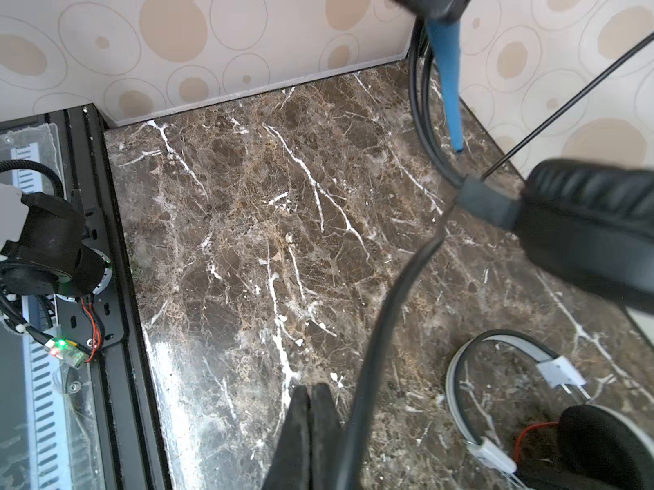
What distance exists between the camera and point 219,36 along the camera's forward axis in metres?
0.483

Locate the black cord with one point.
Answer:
(599, 79)

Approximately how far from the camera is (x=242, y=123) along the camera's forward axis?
510mm

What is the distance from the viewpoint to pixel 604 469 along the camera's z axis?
339 millimetres

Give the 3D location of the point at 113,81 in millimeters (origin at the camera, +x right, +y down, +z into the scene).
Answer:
(-378, -271, 461)

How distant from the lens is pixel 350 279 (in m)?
0.431

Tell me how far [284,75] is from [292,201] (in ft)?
1.064

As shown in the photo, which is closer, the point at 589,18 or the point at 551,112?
the point at 589,18

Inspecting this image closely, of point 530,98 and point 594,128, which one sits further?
point 530,98

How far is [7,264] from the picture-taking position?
232mm

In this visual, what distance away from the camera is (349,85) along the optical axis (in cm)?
59.0

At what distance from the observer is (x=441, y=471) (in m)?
0.358

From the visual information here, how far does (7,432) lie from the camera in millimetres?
296

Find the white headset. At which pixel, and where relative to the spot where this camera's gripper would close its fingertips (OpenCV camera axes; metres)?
[608, 437], offset (0.325, 0.156, 0.241)

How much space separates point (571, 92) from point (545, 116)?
0.160 feet

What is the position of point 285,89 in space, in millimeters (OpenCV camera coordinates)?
(-87, -302, 559)

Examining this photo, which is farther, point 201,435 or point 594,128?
point 594,128

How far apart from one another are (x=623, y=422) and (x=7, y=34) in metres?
0.908

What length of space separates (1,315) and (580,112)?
35.71 inches
